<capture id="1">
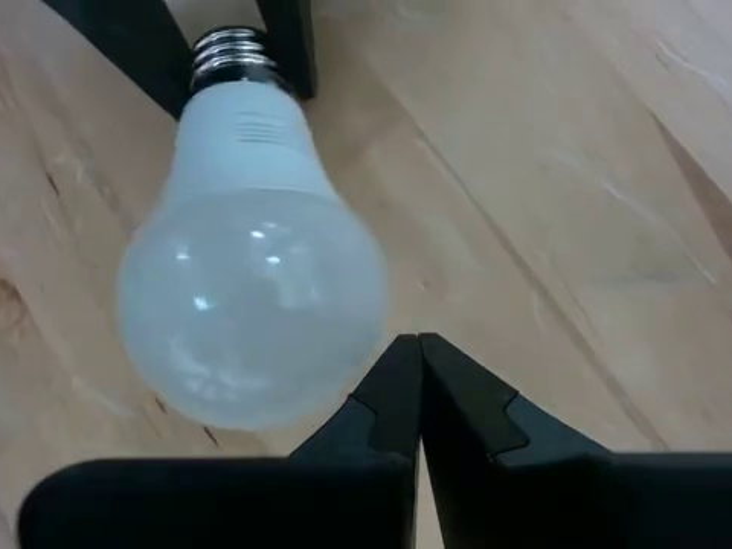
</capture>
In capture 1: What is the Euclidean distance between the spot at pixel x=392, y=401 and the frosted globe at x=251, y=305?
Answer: Roughly 32 mm.
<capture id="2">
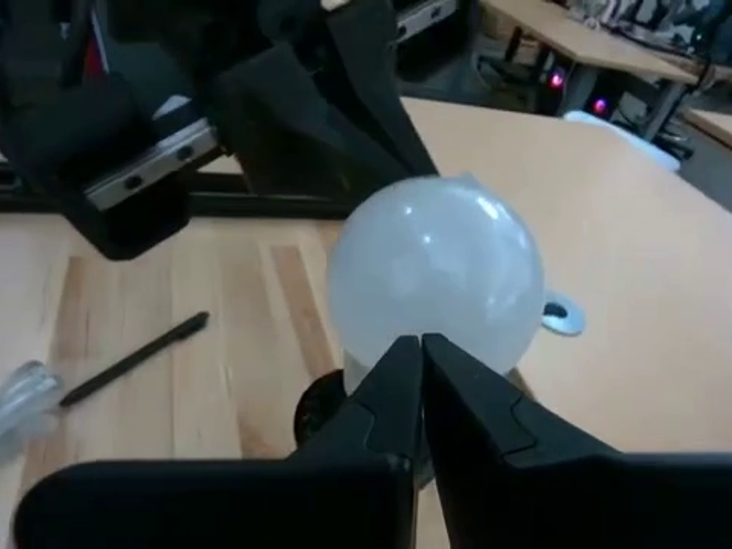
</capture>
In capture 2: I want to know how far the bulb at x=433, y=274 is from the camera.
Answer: Roughly 124 mm.
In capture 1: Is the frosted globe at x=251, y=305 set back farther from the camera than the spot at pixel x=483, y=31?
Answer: No.
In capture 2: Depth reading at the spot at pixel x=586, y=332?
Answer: Roughly 559 mm.
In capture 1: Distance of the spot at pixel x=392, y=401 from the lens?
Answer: Roughly 73 mm.
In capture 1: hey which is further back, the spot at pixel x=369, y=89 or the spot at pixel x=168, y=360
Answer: The spot at pixel x=369, y=89.
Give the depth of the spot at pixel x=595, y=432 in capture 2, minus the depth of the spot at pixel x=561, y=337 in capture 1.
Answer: 325 mm.
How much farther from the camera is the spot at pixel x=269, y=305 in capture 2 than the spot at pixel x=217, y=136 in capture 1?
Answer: 386 mm.
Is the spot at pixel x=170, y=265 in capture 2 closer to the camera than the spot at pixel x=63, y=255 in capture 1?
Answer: No.
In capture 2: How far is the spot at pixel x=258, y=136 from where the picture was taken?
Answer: Roughly 173 mm.
